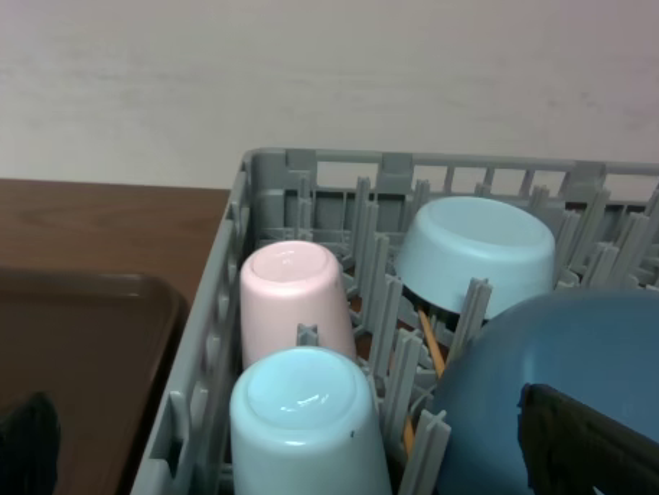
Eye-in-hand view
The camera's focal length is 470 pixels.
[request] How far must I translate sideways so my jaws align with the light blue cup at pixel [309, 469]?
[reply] 11 mm to the right
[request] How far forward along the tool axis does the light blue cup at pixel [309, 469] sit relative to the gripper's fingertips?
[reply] 47 mm
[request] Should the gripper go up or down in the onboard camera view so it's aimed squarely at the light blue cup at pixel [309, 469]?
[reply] down
